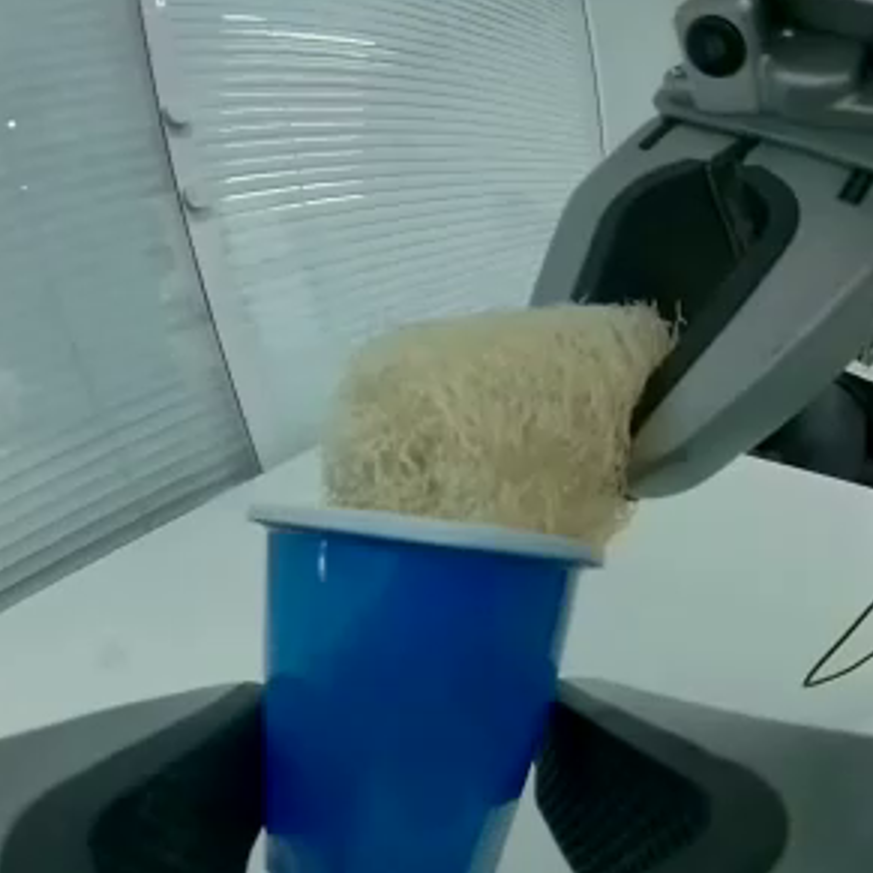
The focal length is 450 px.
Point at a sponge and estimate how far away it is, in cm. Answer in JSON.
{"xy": [490, 415], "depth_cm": 7.8}
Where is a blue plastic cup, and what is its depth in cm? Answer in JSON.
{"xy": [415, 634], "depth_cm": 8.2}
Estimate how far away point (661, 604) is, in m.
0.267
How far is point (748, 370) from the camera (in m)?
0.079
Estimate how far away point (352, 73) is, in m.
0.496
